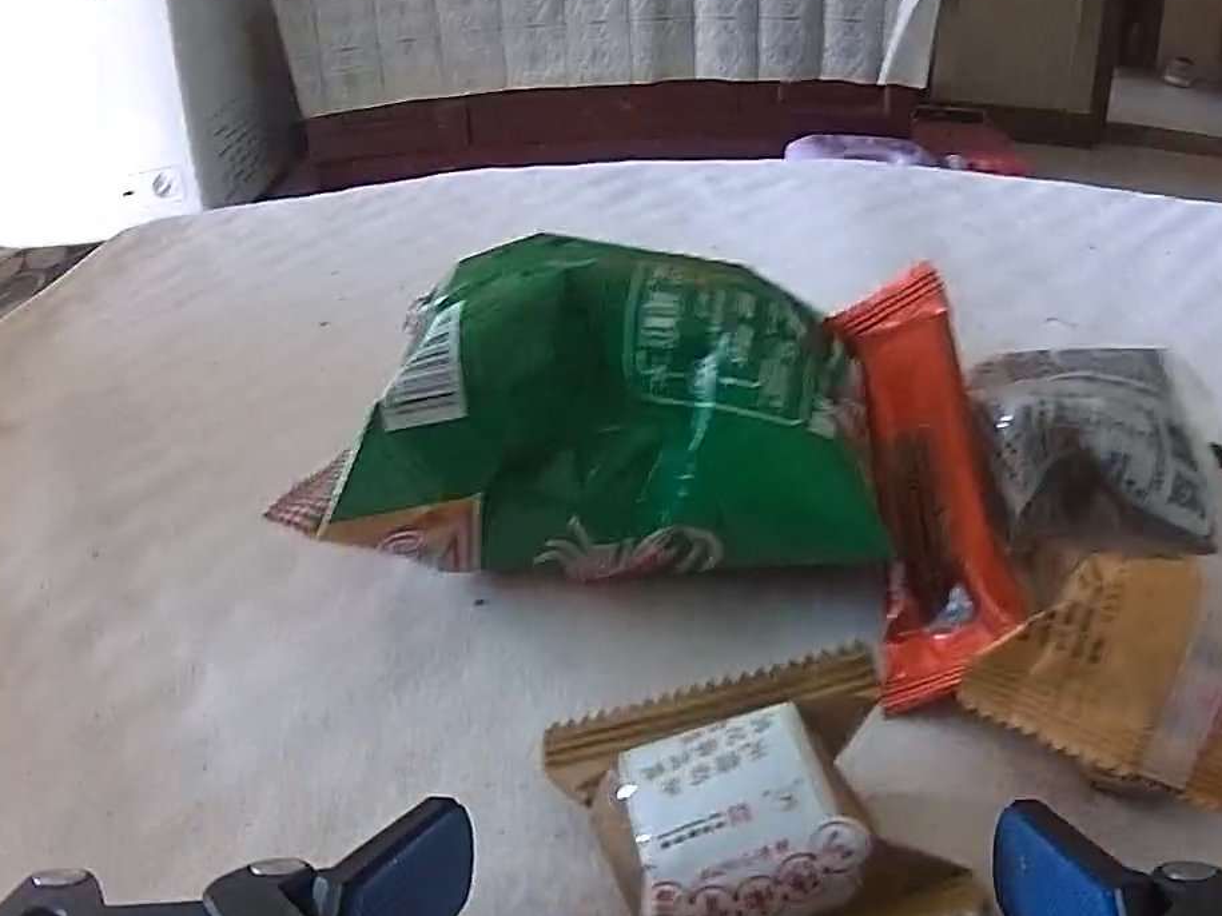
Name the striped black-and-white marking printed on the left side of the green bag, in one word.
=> Barcode
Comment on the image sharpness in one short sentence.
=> The image is somewhat soft and blurry, so most of the small print is hard to read.
How wide is the big green bag at (602, 415) where the fingers would close on it (centimetres)? Digits only.
=> 10.0
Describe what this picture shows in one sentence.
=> Several packaged snacks, including a large green bag, a slim orange packet and some gold-brown wrappers, lie on a white-covered surface in front of a gripper with blue-padded fingers.
